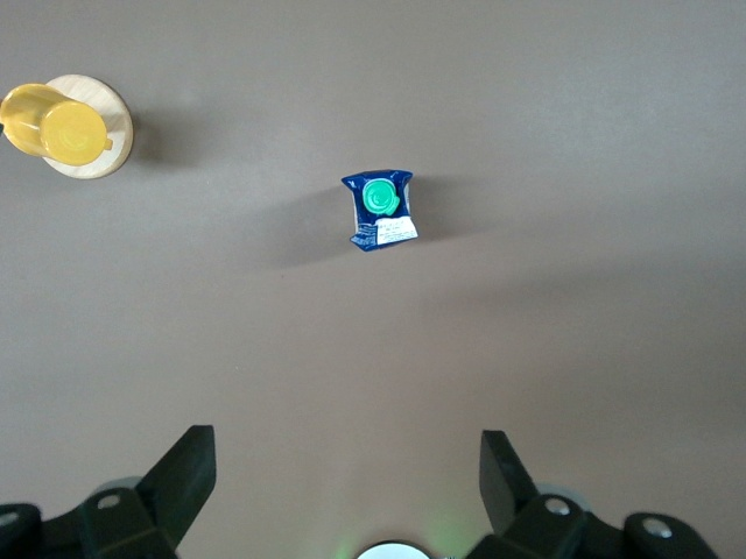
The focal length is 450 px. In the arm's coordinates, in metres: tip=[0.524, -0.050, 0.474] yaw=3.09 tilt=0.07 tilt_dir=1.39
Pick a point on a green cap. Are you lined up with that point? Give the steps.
Green cap: at (381, 200)
Spot straight below the gripper: (372, 275)
Offset right in the image ≈ 0.014 m
Offset up in the image ≈ 0.098 m
Image right, in the arm's axes = (cos(yaw), sin(yaw)) = (cos(3.09), sin(3.09)) = (-0.999, 0.052)
Image up, in the arm's axes = (-sin(yaw), cos(yaw)) = (-0.052, -0.999)
Move = offset right × image right + offset up × image up = 0.014 × (-0.999, 0.052) + 0.098 × (-0.052, -0.999) = (-0.019, -0.097) m
Target = tip + move = (0.524, -0.050) + (-0.019, -0.097) = (0.505, -0.147) m
Length of the move = √((-0.019)² + (-0.097)²) = 0.099 m
Lined up (within 0.02 m)? 0.099 ≥ 0.02, so no
